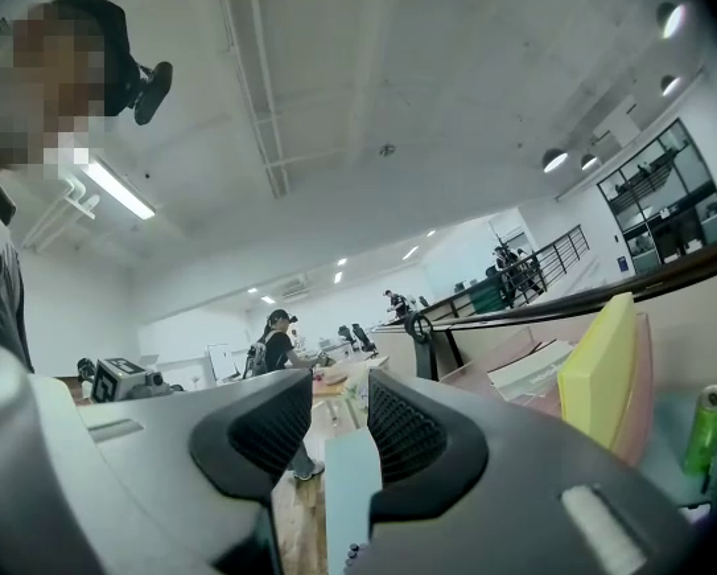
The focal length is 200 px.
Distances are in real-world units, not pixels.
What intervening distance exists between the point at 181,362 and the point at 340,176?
4.624 meters

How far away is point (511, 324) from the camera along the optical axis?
689mm

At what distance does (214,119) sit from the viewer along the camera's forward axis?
1307 mm

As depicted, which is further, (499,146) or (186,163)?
(499,146)

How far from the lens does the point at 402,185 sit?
313.3 cm

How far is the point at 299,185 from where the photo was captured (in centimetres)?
282.5

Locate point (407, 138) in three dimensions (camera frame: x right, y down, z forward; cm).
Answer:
(88.9, -252.5, 286.3)

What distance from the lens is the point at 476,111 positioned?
247.6cm

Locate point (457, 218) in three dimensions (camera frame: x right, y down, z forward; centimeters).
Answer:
(179.3, -120.0, 328.8)

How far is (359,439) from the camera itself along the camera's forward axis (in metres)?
0.741

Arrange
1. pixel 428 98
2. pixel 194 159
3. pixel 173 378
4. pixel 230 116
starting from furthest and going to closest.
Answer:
pixel 173 378 > pixel 428 98 > pixel 194 159 > pixel 230 116

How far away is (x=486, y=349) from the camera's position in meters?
0.847

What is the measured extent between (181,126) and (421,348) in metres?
2.894

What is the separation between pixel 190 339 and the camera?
342.8cm

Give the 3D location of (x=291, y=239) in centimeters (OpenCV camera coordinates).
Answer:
(-97.4, -68.9, 272.4)

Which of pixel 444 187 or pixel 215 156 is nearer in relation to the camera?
pixel 215 156

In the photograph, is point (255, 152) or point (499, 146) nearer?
point (255, 152)

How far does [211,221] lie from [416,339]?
324.3 cm

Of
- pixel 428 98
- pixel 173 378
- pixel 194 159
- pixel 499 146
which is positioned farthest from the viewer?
pixel 499 146

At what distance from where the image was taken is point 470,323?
954mm

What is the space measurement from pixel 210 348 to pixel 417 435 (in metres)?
5.461

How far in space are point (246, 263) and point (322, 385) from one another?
1956 mm

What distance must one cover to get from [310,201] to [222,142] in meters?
1.496
